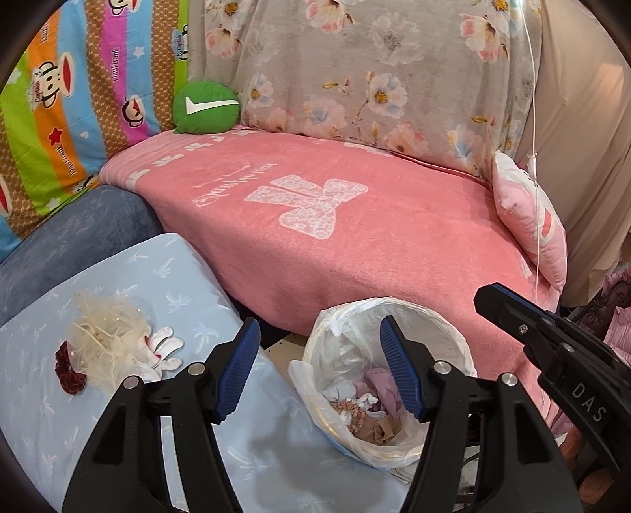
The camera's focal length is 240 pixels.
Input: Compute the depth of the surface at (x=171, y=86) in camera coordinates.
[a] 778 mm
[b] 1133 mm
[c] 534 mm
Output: a
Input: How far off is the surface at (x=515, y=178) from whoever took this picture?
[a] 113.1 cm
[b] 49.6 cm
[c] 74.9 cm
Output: b
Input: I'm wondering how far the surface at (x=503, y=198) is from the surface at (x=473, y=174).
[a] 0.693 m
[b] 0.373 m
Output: b
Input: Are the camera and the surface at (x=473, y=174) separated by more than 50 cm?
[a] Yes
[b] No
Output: a
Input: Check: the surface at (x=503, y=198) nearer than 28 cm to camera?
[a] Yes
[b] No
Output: b
